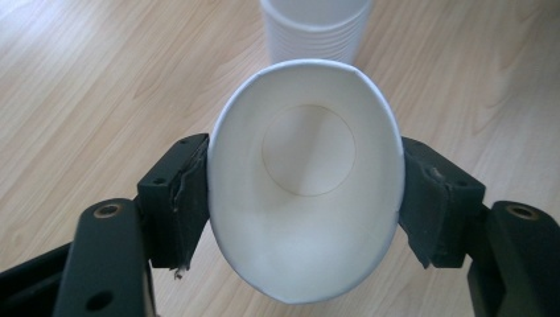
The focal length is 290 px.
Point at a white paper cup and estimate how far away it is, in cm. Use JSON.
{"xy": [305, 160], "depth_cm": 12.7}
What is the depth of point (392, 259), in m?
0.22
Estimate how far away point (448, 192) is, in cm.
7.1
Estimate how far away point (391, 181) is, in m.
0.10
